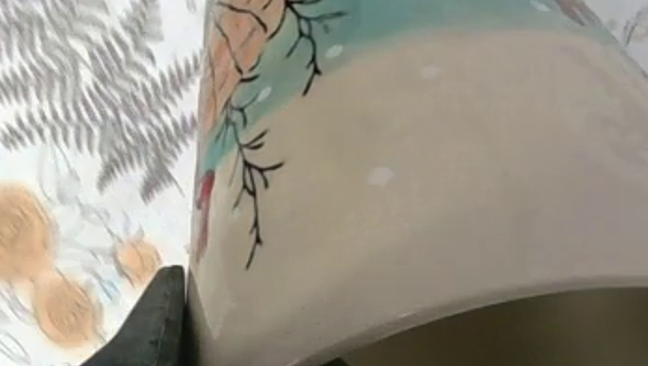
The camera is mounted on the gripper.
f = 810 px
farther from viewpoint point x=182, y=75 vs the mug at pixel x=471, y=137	Point x=182, y=75
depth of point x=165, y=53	0.311 metres
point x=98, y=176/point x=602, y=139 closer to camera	Point x=602, y=139
